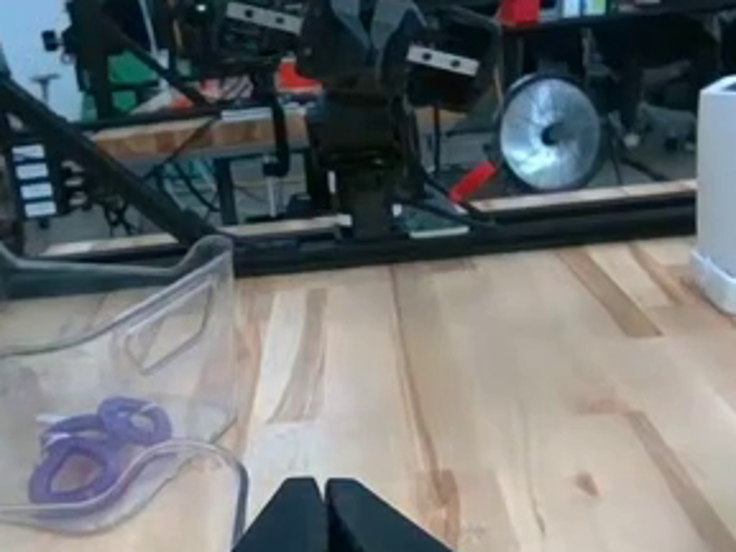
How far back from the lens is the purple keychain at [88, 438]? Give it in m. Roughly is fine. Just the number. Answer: 0.41
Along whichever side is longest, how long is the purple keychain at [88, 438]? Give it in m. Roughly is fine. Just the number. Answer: 0.08
